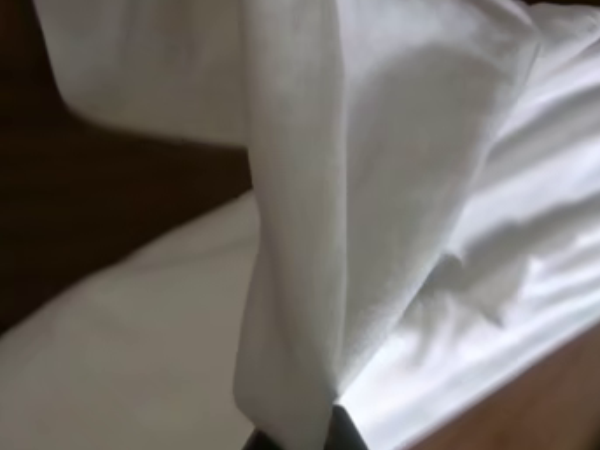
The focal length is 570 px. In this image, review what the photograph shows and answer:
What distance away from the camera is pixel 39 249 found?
17.2cm

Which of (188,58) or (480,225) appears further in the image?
(480,225)

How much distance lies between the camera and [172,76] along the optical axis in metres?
0.175

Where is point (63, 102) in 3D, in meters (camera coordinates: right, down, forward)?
(-0.067, -0.035, 0.162)

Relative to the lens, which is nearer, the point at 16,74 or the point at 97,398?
the point at 16,74

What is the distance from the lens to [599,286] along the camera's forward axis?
391 millimetres

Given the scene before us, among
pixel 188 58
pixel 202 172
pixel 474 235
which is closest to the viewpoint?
pixel 188 58

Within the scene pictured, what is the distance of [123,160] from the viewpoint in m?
0.178

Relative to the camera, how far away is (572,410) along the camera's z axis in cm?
48.0

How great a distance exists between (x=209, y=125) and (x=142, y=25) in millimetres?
38

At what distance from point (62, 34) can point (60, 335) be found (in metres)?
0.092

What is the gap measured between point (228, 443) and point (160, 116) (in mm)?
125

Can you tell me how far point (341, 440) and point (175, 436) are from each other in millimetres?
148

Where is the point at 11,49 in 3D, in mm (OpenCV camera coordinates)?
(-76, -46, 149)

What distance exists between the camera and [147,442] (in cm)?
20.3

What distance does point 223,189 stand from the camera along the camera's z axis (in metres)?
0.203

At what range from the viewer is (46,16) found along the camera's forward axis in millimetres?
151

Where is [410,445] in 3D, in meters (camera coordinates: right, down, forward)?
(0.066, 0.133, 0.340)

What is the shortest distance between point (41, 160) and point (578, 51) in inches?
9.72

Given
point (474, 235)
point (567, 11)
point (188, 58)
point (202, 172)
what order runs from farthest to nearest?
point (474, 235)
point (567, 11)
point (202, 172)
point (188, 58)

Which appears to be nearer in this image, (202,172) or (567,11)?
(202,172)

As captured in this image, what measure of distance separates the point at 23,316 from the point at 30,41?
8.3 cm

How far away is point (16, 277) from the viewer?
17.1 centimetres
